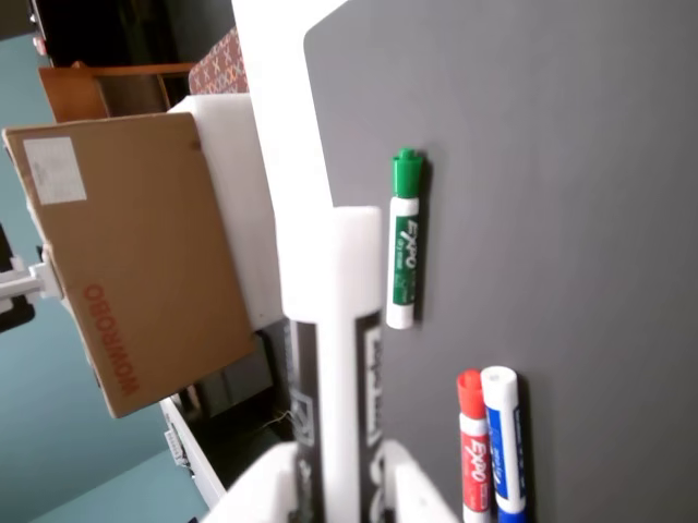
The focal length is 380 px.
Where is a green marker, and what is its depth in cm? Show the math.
Location: (404, 241)
Opposite edges: (400, 329), (407, 148)
Span in pixels = √((407 − 400)² + (329 − 148)²) = 181 px
True span ≈ 12.1 cm
Distance = focal length × true span ÷ span in pixels = 380 × 12.1 ÷ 181 = 25.4 cm
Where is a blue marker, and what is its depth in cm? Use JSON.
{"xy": [504, 447], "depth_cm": 21.7}
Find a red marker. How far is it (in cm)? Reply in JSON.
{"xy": [471, 459], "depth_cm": 24.1}
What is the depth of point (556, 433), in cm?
20.7
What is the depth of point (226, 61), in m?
0.79
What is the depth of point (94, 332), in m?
0.54
